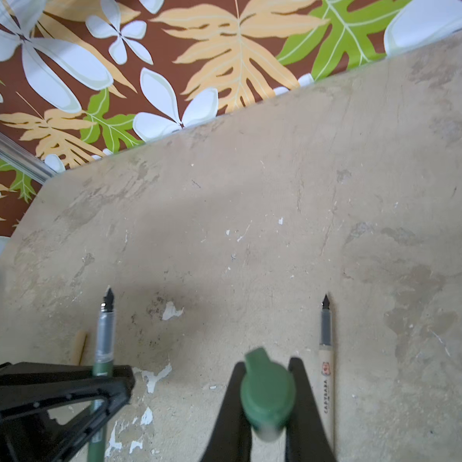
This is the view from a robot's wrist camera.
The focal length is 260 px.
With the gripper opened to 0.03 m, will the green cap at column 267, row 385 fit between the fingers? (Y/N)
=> Y.
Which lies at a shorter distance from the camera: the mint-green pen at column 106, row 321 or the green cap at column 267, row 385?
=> Looks like the green cap.
